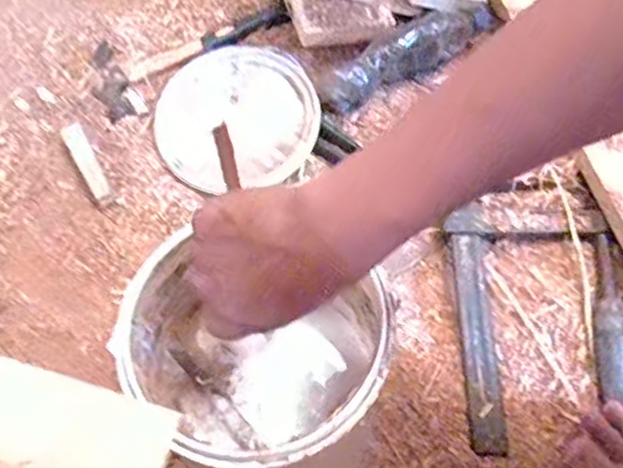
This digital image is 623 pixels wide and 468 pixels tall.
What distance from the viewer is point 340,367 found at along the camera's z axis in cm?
53.0

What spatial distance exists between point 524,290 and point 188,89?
1.396 feet

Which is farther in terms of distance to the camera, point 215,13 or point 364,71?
point 215,13

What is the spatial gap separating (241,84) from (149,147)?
0.128 m

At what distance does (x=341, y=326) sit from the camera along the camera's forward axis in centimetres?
54.4

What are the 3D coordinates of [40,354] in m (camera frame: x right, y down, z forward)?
(-0.255, 0.113, 0.624)

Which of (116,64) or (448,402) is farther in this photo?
(116,64)

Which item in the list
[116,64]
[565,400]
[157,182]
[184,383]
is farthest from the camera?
[116,64]

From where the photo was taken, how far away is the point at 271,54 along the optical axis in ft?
2.517

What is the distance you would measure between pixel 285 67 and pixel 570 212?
349 millimetres

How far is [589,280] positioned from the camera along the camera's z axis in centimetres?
63.6

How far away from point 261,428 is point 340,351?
86mm

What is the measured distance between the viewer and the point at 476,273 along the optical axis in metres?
0.637

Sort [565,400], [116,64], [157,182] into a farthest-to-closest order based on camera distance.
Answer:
[116,64], [157,182], [565,400]

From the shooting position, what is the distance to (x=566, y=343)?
609 millimetres

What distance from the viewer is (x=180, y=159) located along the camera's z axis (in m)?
0.719

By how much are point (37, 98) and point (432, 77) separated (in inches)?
18.28

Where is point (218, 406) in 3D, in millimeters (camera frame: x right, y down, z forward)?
(-73, 134, 516)

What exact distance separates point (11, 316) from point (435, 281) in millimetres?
419

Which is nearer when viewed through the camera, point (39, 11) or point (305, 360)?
point (305, 360)

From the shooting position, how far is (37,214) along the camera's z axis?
69.8 cm

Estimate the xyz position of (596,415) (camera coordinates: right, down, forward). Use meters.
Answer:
(0.236, 0.151, 0.550)

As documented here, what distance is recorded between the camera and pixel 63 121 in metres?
0.754
